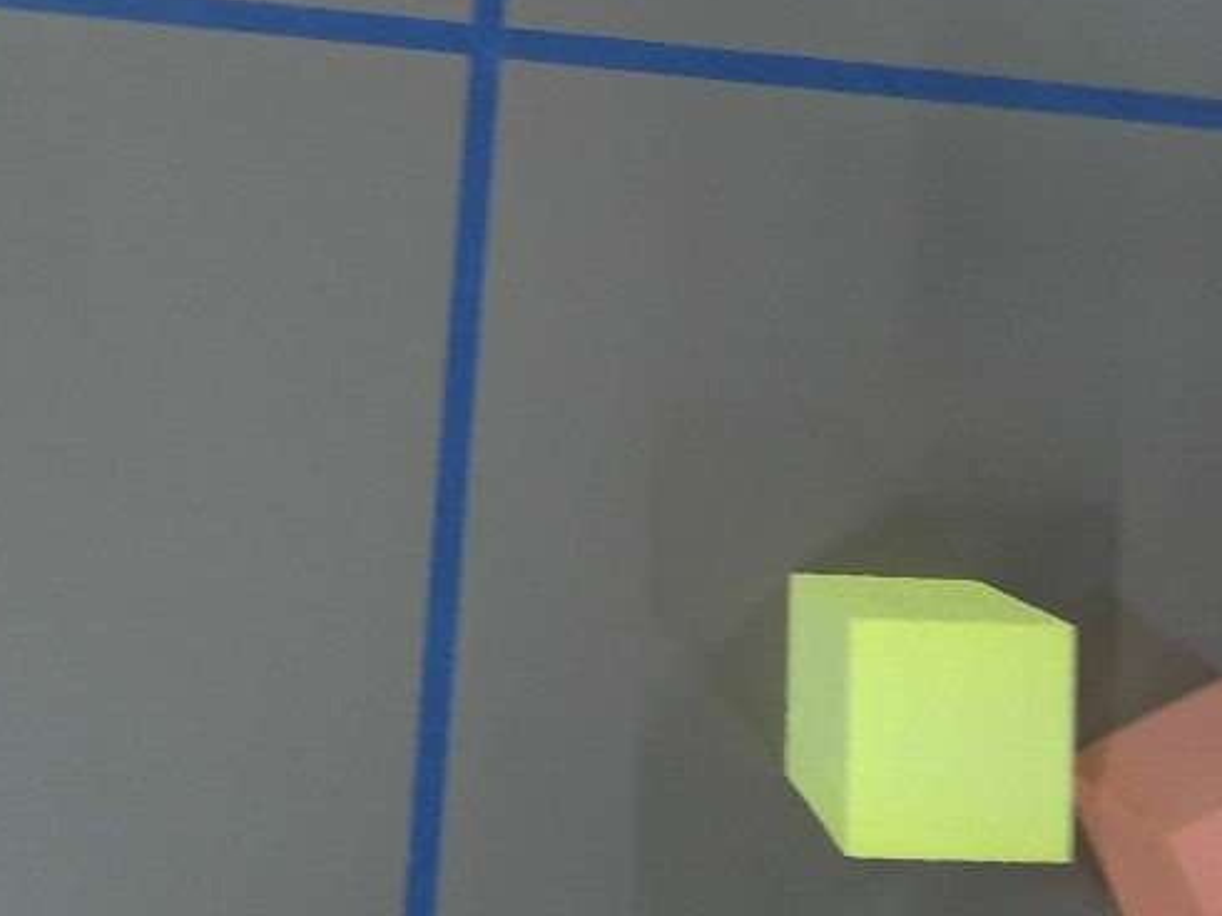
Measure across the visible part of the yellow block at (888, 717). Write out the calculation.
Physical size ≈ 8.5 cm
Endpoints: (784, 715), (1075, 721)
Apparent size = √((1075 - 784)² + (721 - 715)²) = 291 px
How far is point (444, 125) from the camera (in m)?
0.364
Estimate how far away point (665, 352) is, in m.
0.362
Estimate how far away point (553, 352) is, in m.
0.362
